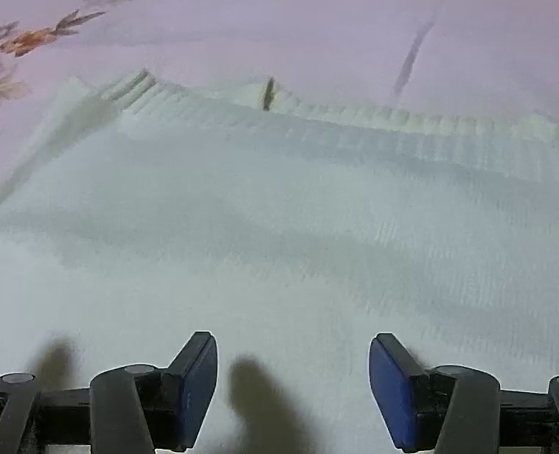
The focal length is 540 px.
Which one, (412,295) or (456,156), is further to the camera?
(456,156)

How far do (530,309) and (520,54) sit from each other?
0.201 m

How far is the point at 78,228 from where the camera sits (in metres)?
0.251

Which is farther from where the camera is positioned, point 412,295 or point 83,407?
point 412,295

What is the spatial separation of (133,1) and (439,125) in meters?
0.318

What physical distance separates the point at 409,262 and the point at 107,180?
15.8cm

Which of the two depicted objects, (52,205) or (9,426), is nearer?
(9,426)

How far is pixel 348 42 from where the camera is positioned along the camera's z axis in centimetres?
34.6

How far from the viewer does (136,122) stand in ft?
1.019

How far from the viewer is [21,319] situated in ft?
0.706

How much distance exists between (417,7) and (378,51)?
0.256 ft

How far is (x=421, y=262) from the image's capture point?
8.34 inches

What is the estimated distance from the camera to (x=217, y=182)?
0.862ft

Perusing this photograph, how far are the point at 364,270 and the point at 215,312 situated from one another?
60 millimetres

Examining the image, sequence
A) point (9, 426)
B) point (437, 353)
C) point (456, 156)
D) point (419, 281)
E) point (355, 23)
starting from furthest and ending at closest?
point (355, 23), point (456, 156), point (419, 281), point (437, 353), point (9, 426)

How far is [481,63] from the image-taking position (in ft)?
1.025

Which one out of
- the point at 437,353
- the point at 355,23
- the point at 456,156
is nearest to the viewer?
the point at 437,353

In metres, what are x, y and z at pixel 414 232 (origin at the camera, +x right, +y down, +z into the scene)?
(0.056, 0.002, 0.223)

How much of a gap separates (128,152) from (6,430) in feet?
0.765

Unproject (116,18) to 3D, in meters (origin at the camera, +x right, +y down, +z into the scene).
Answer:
(-0.140, -0.178, 0.431)

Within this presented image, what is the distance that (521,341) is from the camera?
18.0 cm

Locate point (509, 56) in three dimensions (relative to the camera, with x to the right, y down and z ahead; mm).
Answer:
(147, -109, 317)

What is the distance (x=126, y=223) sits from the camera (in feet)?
0.820
